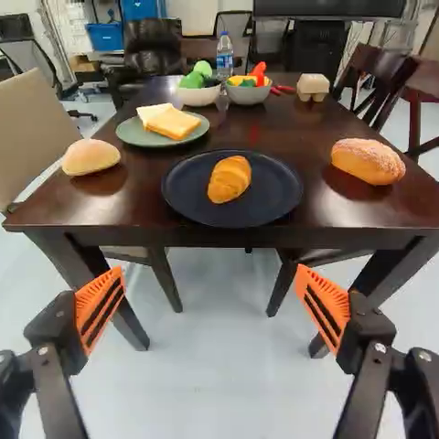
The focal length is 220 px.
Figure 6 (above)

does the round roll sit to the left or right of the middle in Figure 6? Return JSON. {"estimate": "right"}
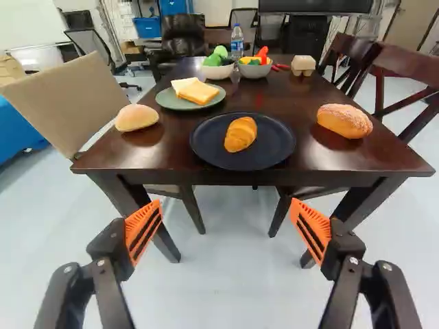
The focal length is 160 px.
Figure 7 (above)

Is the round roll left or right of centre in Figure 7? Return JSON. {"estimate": "right"}
